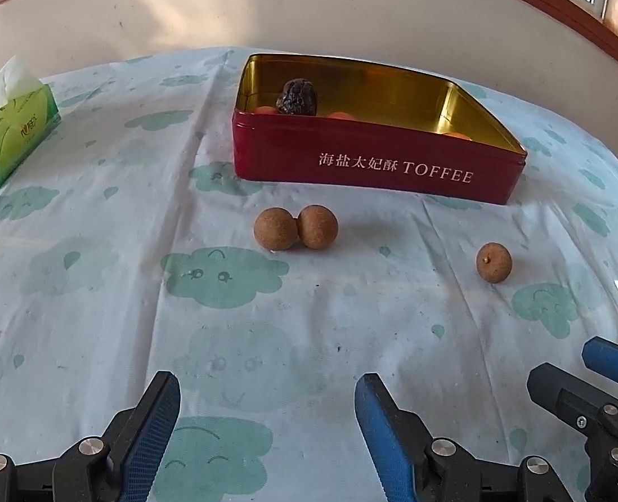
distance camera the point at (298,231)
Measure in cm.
From the viewpoint of this photo, the point at (298,231) is 19.1 centimetres away.
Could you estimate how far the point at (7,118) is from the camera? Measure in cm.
From where the picture was taken, the point at (7,118) is about 22.1 centimetres away.
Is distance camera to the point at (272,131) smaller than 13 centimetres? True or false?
false
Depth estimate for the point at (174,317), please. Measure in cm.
Along the camera's viewing axis, the point at (174,317) is 15.7 centimetres out.
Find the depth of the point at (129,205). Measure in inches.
The distance between the lens and the point at (129,205) is 8.3 inches.
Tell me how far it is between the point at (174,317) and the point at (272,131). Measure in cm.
Going straight from the point at (174,317) to the point at (272,131) covers 13.2 centimetres.
